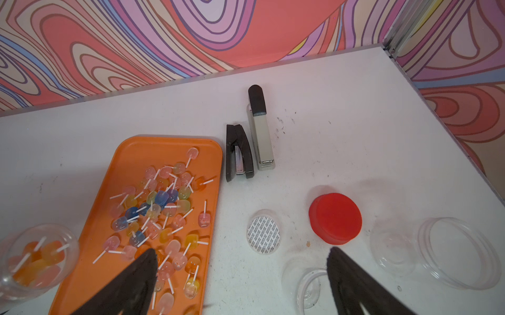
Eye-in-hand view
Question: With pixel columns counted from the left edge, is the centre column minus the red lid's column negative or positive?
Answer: negative

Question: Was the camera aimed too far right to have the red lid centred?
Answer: no

